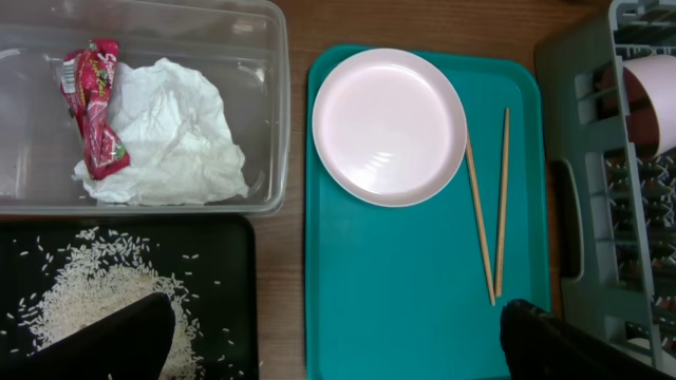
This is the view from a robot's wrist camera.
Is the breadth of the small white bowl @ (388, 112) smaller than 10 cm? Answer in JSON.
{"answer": false}

